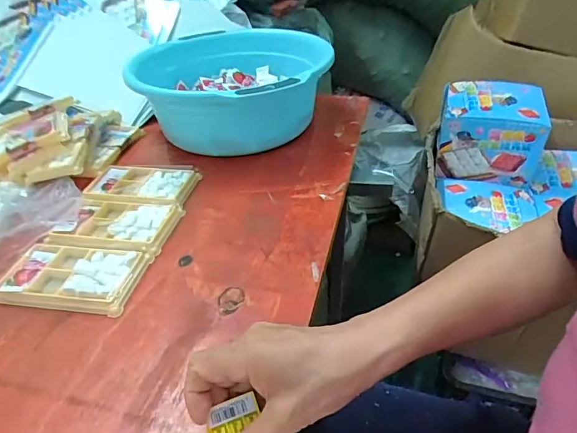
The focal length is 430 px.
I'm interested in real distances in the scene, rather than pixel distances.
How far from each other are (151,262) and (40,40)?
58.1 centimetres

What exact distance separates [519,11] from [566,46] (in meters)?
0.126

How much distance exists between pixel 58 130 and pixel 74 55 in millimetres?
326

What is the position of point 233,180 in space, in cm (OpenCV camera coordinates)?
(-7.2, -4.7, 55.4)

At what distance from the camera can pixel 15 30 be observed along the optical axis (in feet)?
2.533

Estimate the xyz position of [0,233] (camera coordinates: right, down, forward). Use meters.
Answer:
(-0.305, 0.017, 0.450)

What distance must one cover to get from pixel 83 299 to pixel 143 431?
14.3 centimetres

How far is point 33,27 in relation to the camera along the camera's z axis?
763mm

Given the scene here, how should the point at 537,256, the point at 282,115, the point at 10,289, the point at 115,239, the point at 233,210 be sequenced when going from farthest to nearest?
the point at 282,115 → the point at 233,210 → the point at 115,239 → the point at 10,289 → the point at 537,256

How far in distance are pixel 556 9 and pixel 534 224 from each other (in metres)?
0.729

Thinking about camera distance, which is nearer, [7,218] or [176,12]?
[7,218]

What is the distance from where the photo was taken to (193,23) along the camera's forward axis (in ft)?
2.796

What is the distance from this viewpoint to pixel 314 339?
275 millimetres

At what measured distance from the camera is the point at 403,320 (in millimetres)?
288

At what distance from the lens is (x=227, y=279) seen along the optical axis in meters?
0.416

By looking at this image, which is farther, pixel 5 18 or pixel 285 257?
pixel 5 18

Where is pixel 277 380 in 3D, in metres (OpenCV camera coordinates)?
(-0.007, 0.101, 0.262)

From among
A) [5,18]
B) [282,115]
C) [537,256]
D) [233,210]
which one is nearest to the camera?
[537,256]

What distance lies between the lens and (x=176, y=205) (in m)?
0.499

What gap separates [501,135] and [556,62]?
33.7cm

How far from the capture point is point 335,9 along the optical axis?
1.147 metres

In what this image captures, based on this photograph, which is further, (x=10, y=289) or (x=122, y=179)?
(x=122, y=179)

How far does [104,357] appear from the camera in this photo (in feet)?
1.153
